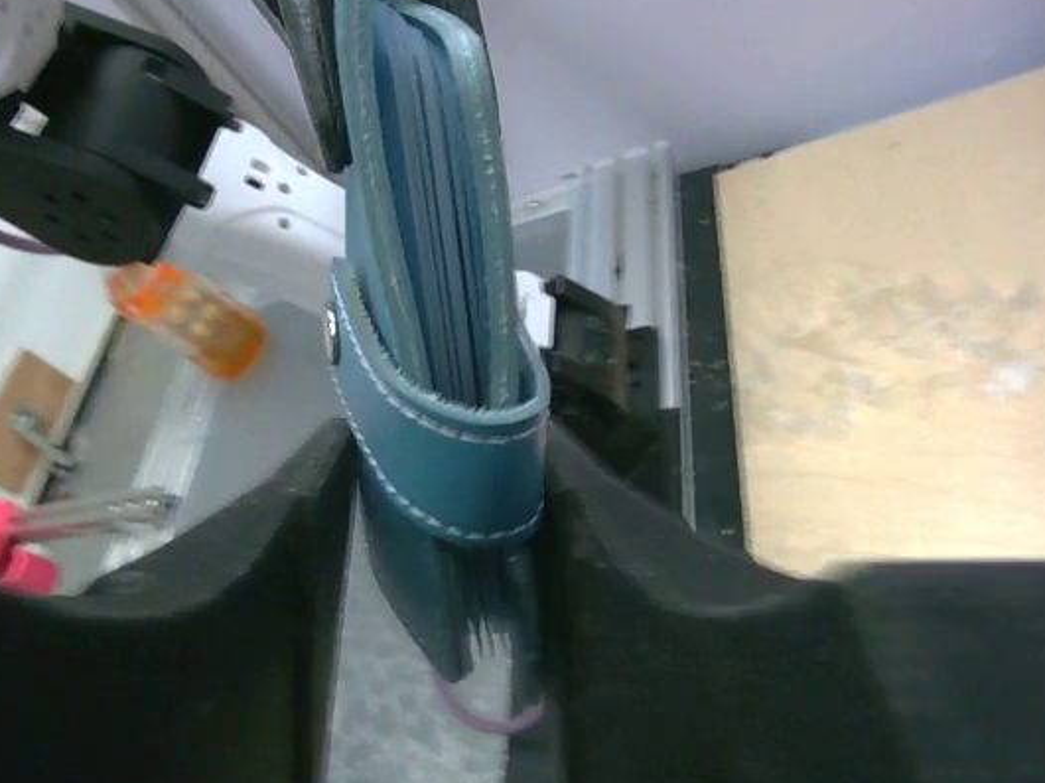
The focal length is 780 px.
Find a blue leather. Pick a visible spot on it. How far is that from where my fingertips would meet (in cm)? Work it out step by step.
Where the fingertips would meet: at (434, 426), depth ≈ 15.0 cm
Blue leather: at (442, 383), depth ≈ 10.5 cm
Forward = object depth − fingertip depth = 10.5 − 15.0 = -4.5 cm
Right of the fingertips ≈ 0.1 cm
Down from the fingertips ≈ -1.0 cm
Distance = √(forward² + right² + down²) = √((-4.5)² + 0.1² + (-1.0)²) = 4.6 cm
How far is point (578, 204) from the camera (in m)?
0.693
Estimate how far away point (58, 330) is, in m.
2.674
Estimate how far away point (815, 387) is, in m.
0.485
